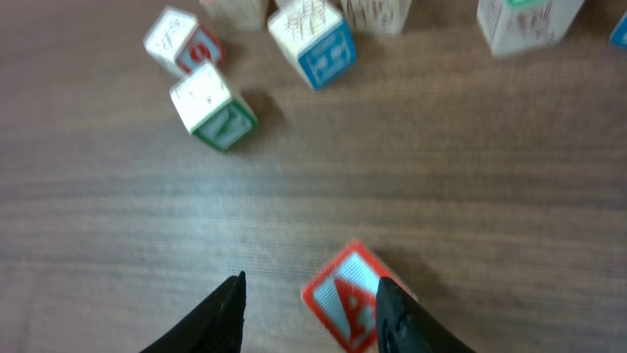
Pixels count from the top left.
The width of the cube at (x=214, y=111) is 0.042 m.
